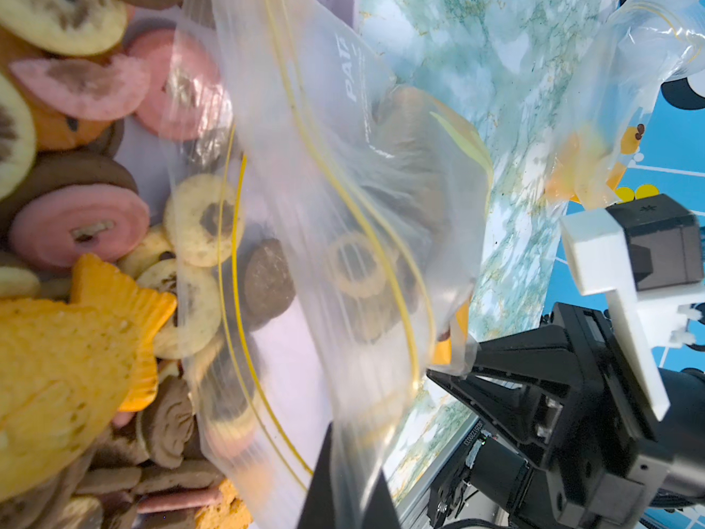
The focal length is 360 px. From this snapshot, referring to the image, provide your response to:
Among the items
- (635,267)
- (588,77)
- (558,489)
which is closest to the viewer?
(635,267)

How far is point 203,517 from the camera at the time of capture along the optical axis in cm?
16.3

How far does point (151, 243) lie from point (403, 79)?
0.155 metres

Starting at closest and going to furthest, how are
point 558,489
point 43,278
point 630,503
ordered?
point 43,278 → point 630,503 → point 558,489

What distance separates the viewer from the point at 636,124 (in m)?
0.386

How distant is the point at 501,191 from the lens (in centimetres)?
35.7

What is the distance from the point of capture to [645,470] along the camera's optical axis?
0.171m

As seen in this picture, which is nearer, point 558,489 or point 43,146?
point 43,146

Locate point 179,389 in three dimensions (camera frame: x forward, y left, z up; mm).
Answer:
(116, 55, -37)

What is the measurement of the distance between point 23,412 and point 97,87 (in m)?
0.066

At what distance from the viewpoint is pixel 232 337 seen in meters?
0.138

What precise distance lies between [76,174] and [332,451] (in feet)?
0.284

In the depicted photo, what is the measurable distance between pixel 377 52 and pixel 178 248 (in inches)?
5.16

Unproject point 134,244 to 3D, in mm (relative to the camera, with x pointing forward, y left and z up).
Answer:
(106, 66, 6)

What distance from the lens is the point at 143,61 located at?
3.51 inches

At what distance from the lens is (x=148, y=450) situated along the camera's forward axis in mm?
111

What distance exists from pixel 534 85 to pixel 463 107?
5.56 inches

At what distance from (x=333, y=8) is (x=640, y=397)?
226mm

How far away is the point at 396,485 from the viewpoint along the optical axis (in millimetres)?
371

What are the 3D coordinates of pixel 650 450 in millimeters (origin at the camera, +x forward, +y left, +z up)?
(170, -131, -77)

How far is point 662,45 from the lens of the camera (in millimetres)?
346

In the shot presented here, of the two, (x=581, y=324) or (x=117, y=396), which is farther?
(x=581, y=324)
